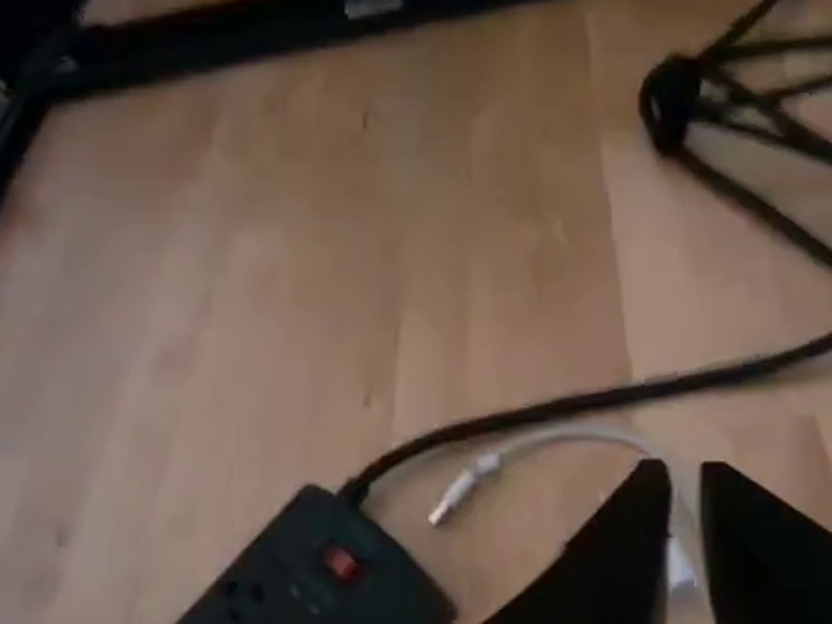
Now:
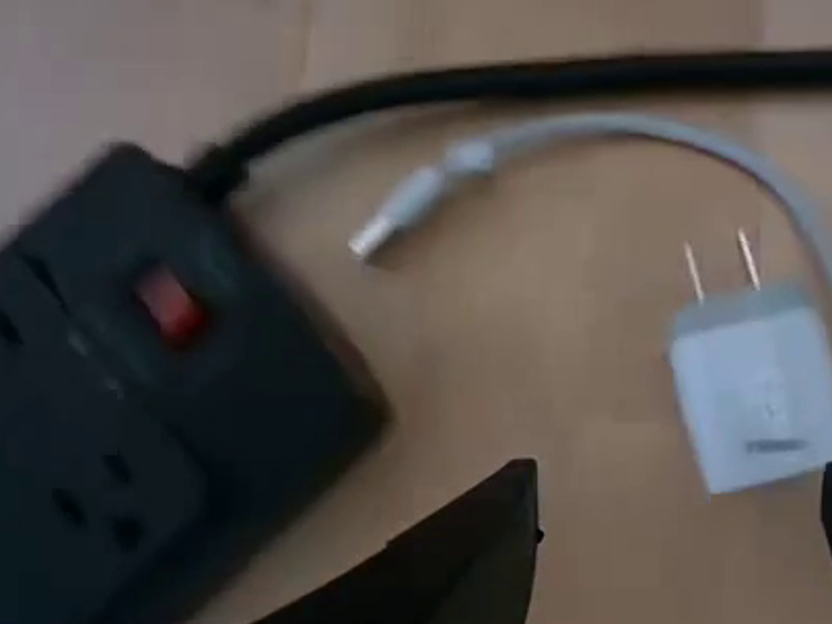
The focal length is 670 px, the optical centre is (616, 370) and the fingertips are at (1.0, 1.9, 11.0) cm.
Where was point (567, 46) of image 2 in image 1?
[528, 398]
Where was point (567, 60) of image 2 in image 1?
[529, 406]
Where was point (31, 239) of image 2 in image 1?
[264, 540]
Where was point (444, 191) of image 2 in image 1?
[475, 482]
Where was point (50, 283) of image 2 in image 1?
[278, 562]
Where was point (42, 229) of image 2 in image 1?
[269, 533]
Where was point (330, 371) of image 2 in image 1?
[427, 587]
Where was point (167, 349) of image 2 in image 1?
[342, 588]
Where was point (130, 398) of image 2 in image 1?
[325, 616]
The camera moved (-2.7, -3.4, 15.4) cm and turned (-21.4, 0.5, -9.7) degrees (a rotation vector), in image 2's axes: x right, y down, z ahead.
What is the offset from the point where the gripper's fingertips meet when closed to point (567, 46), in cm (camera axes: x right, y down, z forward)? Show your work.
Match in image 1: (528, 398)
Lens distortion: small
Without the rotation = (528, 398) rotated by (21.4, -0.5, 9.7) degrees = (535, 123)
Parallax in y = 123 - 46 = 77 px
Pixels from centre = 123 - 370 = -247 px
Depth = (focal length × move down - pixels from centre × move ahead) / parallax = (670 × (-3.4) - (-247) × 15.4) / 77 = (-2278 - (-3803.8)) / 77 = 1525.8 / 77 = 19.8 cm
Right of the camera = (x - centre x) × depth / focal length = (567 - 616) × 19.8 / 670 = -1.4 cm
Down from the camera = (y - centre y) × depth / focal length = (46 - 370) × 19.8 / 670 = -9.6 cm
Offset = (right, down, depth) - fingertips = (-1.4, -9.6, 19.8) - (1.0, 1.9, 11.0) = (-2.4, -11.5, 8.8) cm
Is that point where the fingertips would close? no
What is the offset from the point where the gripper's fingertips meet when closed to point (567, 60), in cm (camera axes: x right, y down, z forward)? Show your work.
Match in image 1: (529, 406)
Lens distortion: small
Without the rotation = (529, 406) rotated by (21.4, -0.5, 9.7) degrees = (535, 132)
Parallax in y = 132 - 60 = 72 px
Pixels from centre = 132 - 370 = -238 px
Depth = (focal length × move down - pixels from centre × move ahead) / parallax = (670 × (-3.4) - (-238) × 15.4) / 72 = (-2278 - (-3665.2)) / 72 = 1387.2 / 72 = 19.3 cm
Right of the camera = (x - centre x) × depth / focal length = (567 - 616) × 19.3 / 670 = -1.4 cm
Down from the camera = (y - centre y) × depth / focal length = (60 - 370) × 19.3 / 670 = -8.9 cm
Offset = (right, down, depth) - fingertips = (-1.4, -8.9, 19.3) - (1.0, 1.9, 11.0) = (-2.4, -10.8, 8.3) cm
Is that point where the fingertips would close? no
